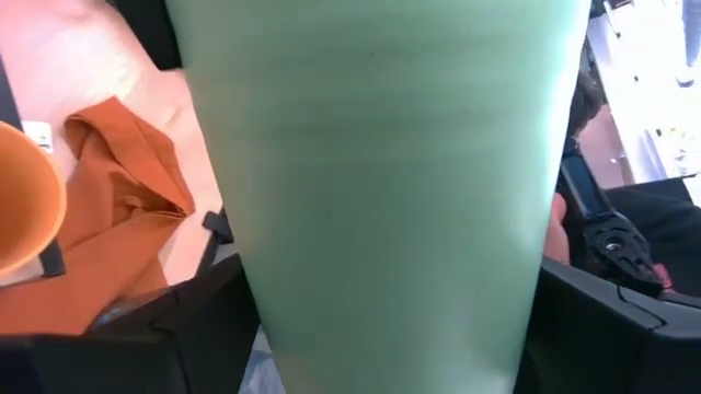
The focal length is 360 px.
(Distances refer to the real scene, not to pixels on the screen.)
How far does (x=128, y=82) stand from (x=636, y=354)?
562 mm

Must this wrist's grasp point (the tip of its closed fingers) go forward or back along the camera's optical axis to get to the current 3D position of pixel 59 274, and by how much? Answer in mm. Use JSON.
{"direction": "forward", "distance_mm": 118}

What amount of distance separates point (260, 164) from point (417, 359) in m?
0.05

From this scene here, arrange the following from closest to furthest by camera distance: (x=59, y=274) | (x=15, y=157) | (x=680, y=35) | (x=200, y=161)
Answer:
(x=15, y=157)
(x=59, y=274)
(x=200, y=161)
(x=680, y=35)

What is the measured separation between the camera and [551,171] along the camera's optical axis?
0.07 metres

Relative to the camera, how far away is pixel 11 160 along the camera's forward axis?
17.7 cm

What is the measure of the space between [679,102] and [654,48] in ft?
1.82

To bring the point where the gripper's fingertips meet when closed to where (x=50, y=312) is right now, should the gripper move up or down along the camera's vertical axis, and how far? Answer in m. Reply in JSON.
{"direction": "down", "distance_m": 0.091}

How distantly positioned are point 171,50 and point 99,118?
429 millimetres

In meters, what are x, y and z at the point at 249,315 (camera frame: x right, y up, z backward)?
(-0.026, -0.029, -0.089)

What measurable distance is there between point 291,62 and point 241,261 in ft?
0.16

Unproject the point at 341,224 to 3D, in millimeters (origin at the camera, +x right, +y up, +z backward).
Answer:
(-2, -4, -61)

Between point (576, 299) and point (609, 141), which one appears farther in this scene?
point (609, 141)

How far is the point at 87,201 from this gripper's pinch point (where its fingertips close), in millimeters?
410

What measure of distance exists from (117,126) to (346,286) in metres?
0.46

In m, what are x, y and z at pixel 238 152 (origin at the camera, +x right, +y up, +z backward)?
(-0.020, 0.008, -0.063)

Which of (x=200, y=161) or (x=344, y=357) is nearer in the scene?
(x=344, y=357)

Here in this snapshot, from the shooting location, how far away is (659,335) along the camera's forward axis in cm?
5.7

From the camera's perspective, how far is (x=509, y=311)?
0.07 meters

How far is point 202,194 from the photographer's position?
0.52 meters

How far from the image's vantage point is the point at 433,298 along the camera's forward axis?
6.6cm

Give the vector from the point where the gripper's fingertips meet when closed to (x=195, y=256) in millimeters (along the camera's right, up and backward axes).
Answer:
(-228, -59, -378)

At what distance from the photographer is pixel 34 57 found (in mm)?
384

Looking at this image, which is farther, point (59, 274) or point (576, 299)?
point (59, 274)

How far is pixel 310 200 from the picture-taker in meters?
0.06

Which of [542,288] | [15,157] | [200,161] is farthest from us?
[200,161]

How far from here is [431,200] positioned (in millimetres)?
58
